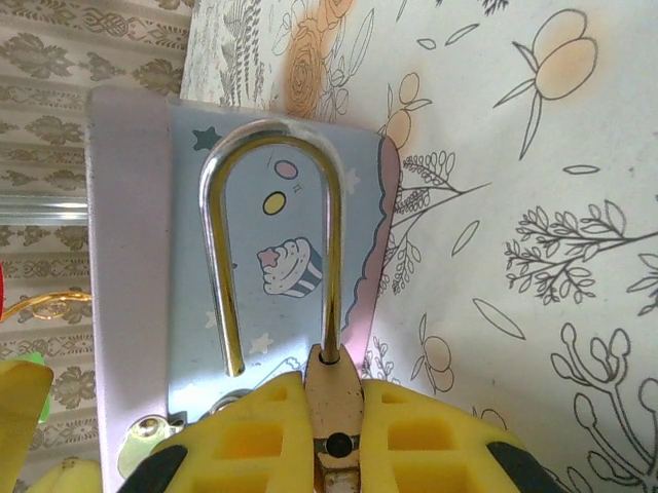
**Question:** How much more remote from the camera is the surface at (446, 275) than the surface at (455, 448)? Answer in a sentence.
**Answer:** The surface at (446, 275) is farther from the camera than the surface at (455, 448) by 1.1 inches.

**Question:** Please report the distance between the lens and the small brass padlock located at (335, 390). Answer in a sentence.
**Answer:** The distance from the camera to the small brass padlock located at (335, 390) is 3.3 inches.

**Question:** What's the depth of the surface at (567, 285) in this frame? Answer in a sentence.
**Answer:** The z-distance from the camera to the surface at (567, 285) is 2.7 inches.

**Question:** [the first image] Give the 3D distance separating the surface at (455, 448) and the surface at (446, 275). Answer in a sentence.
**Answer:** A string stretched from the surface at (455, 448) to the surface at (446, 275) would measure 1.6 inches.

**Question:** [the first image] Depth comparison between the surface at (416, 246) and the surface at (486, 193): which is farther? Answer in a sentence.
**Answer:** Of the surface at (416, 246) and the surface at (486, 193), the more remote from the camera is the surface at (416, 246).

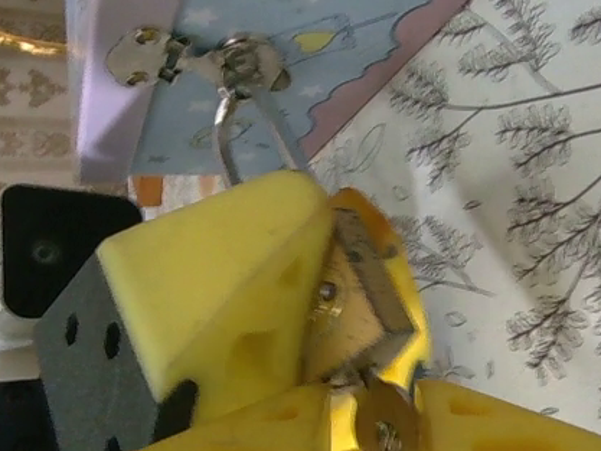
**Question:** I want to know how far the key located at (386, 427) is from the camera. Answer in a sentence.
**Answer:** In this image, the depth of the key located at (386, 427) is roughly 3.3 inches.

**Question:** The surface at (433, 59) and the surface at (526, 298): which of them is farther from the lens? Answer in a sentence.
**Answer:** Depth comparison of the surface at (433, 59) and the surface at (526, 298): the farther is the surface at (433, 59).

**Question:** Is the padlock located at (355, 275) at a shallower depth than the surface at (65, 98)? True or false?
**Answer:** true

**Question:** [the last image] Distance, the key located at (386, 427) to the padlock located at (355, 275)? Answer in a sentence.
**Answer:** The real-world distance between the key located at (386, 427) and the padlock located at (355, 275) is approximately 0.9 inches.

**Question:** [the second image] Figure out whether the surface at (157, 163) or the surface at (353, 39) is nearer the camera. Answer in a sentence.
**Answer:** Of the surface at (157, 163) and the surface at (353, 39), the one nearer the lens is the surface at (353, 39).

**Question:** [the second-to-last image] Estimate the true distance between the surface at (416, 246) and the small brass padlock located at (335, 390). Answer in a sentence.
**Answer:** The distance of the surface at (416, 246) from the small brass padlock located at (335, 390) is about 1.7 inches.

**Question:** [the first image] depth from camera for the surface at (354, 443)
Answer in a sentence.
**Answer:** The camera sees the surface at (354, 443) at a depth of 2.9 inches.

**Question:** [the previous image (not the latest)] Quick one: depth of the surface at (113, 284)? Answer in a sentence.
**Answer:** The z-distance from the camera to the surface at (113, 284) is 3.3 inches.

